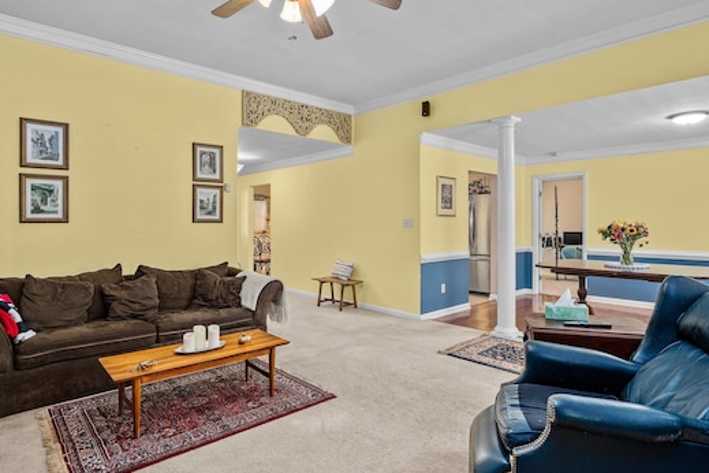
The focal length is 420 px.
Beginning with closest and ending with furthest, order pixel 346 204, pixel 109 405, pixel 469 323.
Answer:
1. pixel 109 405
2. pixel 469 323
3. pixel 346 204

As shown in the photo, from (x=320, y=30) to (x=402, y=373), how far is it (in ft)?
8.89

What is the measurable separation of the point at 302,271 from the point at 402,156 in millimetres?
2809

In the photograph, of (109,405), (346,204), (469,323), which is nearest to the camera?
(109,405)

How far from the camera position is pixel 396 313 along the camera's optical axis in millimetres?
5614

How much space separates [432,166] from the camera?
5.51 m

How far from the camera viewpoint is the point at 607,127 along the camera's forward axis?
5.14 metres

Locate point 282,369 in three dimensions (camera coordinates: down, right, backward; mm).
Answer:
(1118, -609, -3574)

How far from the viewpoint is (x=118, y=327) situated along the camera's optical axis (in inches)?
127

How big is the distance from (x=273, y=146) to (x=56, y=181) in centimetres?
315

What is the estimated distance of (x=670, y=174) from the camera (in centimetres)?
601

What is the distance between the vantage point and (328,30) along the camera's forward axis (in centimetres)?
284

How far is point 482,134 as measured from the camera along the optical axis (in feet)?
17.9

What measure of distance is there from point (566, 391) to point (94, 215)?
4.01 meters

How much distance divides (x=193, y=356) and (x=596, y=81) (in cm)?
400

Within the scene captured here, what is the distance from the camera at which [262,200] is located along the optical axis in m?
10.8

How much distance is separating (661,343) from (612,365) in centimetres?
25

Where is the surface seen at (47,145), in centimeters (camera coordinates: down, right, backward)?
(-80, -269, -364)

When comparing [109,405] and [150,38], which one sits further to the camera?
[150,38]

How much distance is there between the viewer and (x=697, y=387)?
1.54 meters

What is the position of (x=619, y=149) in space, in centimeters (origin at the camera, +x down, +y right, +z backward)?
(-134, 407, -640)

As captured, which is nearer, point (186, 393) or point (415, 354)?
point (186, 393)

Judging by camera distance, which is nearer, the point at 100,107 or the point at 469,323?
the point at 100,107
